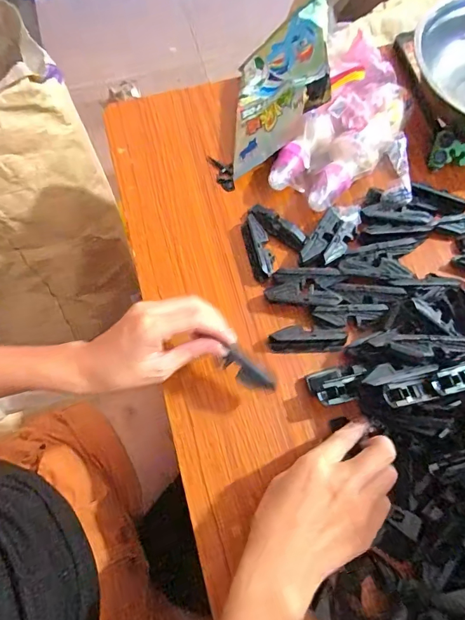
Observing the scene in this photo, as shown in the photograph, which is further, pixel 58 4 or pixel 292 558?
pixel 58 4

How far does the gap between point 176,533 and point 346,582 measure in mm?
308

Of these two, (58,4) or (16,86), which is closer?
(16,86)

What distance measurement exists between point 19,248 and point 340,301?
562mm

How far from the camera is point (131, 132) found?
19.03 inches

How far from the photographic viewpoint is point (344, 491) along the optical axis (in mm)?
280

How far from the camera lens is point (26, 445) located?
0.485 metres

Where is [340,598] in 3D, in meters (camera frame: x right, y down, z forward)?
(0.084, 0.224, 0.320)

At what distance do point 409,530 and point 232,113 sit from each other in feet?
1.504

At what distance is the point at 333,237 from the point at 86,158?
0.438 m

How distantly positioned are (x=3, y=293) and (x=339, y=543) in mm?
740

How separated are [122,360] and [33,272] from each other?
501 mm

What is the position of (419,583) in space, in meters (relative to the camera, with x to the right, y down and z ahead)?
(0.139, 0.204, 0.307)

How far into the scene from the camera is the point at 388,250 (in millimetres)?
411

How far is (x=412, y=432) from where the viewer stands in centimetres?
35.2

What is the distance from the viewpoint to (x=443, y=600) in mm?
295

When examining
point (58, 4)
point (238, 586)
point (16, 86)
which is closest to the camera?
point (238, 586)

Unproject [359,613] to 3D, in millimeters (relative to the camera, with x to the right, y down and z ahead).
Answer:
(96, 229, 310)

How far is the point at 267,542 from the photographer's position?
0.889 feet

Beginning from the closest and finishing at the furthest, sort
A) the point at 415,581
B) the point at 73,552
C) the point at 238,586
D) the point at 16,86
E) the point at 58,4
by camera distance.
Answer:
the point at 238,586 → the point at 415,581 → the point at 73,552 → the point at 16,86 → the point at 58,4

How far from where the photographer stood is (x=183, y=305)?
1.060ft

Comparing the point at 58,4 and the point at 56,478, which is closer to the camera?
the point at 56,478

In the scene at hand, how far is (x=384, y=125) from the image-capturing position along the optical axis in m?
0.428
